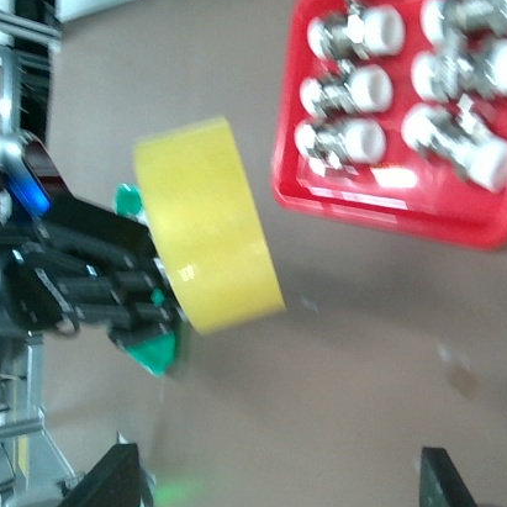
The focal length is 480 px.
To be level with the tape located at (210, 225), the gripper must still advance 94 millimetres.
The lateral and vertical move bringing the gripper in line with the tape located at (210, 225) is 43 millimetres left and 80 millimetres up.
